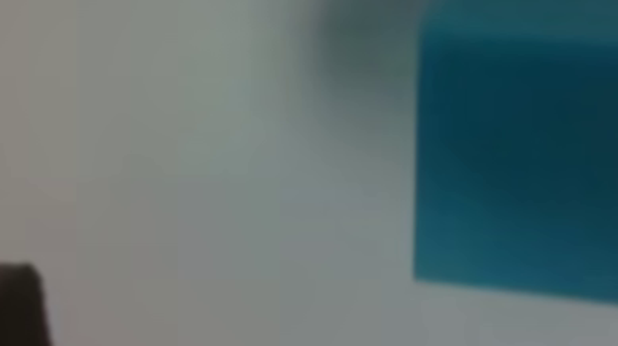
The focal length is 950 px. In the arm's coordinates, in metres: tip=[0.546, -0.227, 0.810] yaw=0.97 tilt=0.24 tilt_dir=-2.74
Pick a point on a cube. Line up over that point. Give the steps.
Cube: pixel (558, 130)
Going straight down, the gripper lands at: (439, 223)
Error right in the image ≈ 0.017 m
Error up in the image ≈ 0.016 m
Image right, in the arm's axes = (cos(yaw), sin(yaw)) = (cos(0.97), sin(0.97)) = (0.565, 0.825)
Image up, in the arm's axes = (-sin(yaw), cos(yaw)) = (-0.825, 0.565)
Move = error right × image right + error up × image up = 0.017 × (0.565, 0.825) + 0.016 × (-0.825, 0.565) = (-0.004, 0.023) m
Target = tip + move = (0.546, -0.227) + (-0.004, 0.023) = (0.542, -0.204) m
Length of the move = √((-0.004)² + 0.023²) = 0.023 m
Lined up before moving (within 0.02 m)? 0.023 ≥ 0.02, so no
